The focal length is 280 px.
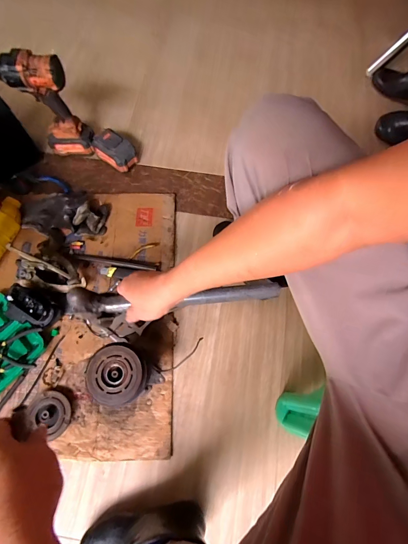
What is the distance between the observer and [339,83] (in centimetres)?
109.8

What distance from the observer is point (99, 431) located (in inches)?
25.40

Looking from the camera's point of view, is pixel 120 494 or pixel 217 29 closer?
pixel 120 494

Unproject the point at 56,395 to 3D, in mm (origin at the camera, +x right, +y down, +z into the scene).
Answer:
(-343, 288, 651)

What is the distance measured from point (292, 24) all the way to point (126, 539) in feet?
6.33

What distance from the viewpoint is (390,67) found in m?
1.09

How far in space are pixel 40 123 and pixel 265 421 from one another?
1.21 meters

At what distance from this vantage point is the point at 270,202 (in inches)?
11.84

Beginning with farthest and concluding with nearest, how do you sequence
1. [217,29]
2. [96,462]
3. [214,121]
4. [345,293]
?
1. [217,29]
2. [214,121]
3. [96,462]
4. [345,293]

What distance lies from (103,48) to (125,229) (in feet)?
3.06

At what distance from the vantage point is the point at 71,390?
2.206 ft

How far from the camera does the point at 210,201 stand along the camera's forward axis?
2.873ft

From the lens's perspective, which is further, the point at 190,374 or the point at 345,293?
the point at 190,374

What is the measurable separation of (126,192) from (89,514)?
2.657ft

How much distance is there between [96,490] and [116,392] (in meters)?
0.28

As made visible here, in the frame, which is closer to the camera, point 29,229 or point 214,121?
point 29,229

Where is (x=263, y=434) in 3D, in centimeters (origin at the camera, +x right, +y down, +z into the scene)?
(13.6, 37.7, 65.6)

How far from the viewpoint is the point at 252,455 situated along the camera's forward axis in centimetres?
63.5

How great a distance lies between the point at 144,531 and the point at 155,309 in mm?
401

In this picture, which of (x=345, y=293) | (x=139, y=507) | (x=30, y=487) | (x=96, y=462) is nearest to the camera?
(x=30, y=487)

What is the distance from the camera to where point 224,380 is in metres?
0.70

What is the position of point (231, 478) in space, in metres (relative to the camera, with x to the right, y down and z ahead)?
(0.060, 0.453, 0.620)

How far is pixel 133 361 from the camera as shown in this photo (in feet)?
1.76
